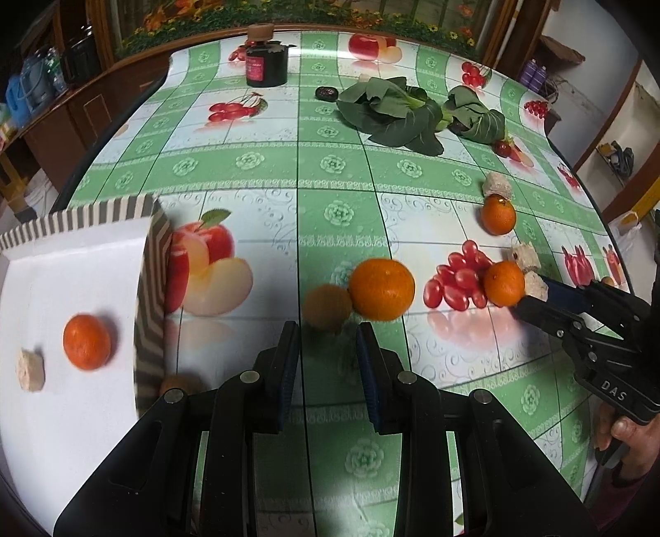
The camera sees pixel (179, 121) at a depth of 21.8 centimeters.
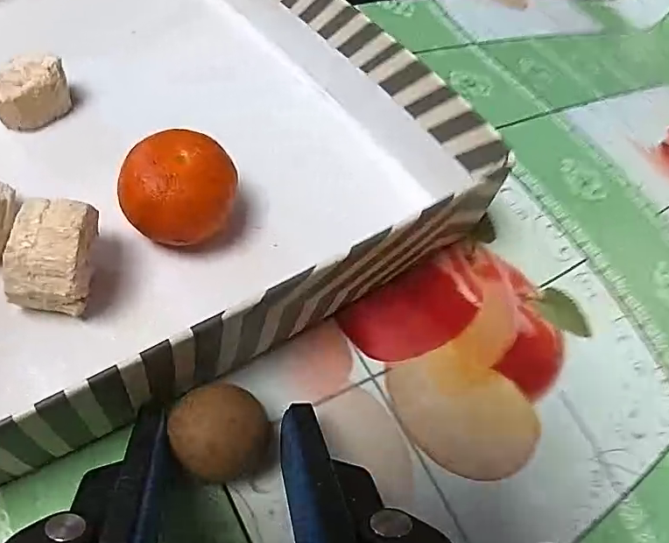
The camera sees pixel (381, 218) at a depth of 16.5 centimeters.
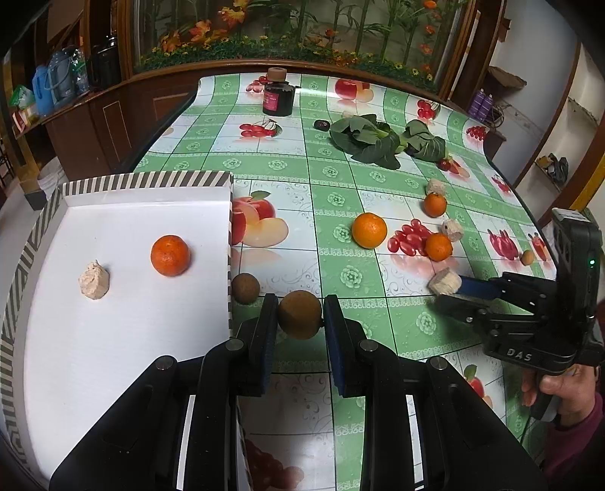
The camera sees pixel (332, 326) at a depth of 9.5 centimeters.
